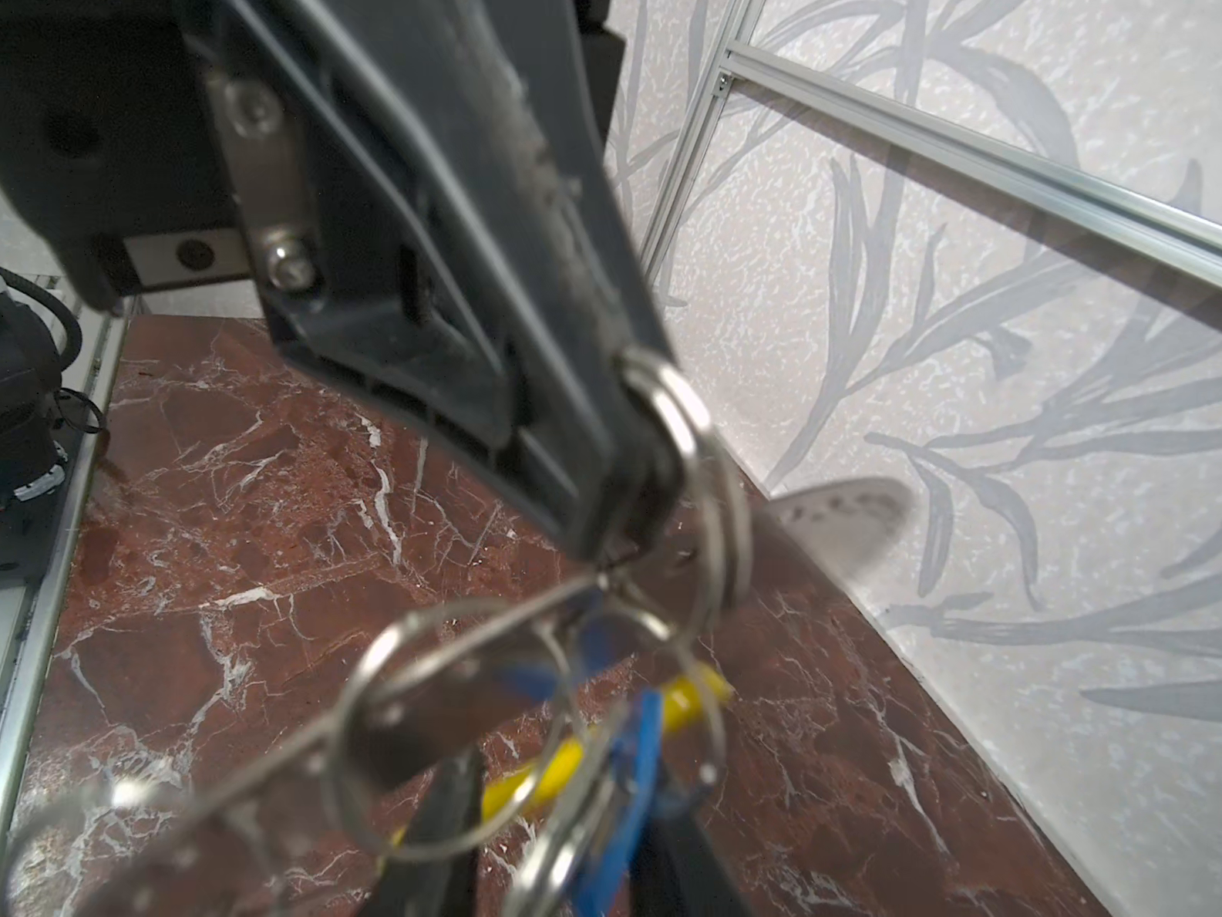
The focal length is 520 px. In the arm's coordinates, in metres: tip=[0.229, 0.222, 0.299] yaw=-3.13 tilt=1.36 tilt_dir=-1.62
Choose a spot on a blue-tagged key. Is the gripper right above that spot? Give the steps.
Blue-tagged key: pixel (639, 779)
Spot straight below the gripper: below the image
Error right in the image: about 0.011 m
Error up in the image: about -0.009 m, ignoring height (the point only appears above the landing spot because of the viewpoint)
Image right, in the arm's axes = (cos(yaw), sin(yaw)) = (cos(-3.13), sin(-3.13)) = (-1.000, -0.012)
Image up, in the arm's axes = (-sin(yaw), cos(yaw)) = (0.012, -1.000)
Move = error right * image right + error up * image up = 0.011 * (-1.000, -0.012) + (-0.009) * (0.012, -1.000) = (-0.011, 0.009) m
Target = tip + move = (0.229, 0.222) + (-0.011, 0.009) = (0.218, 0.231) m
Length of the move = sqrt((-0.011)^2 + 0.009^2) = 0.014 m
Lined up (within 0.02 m)? 0.014 < 0.02, so yes
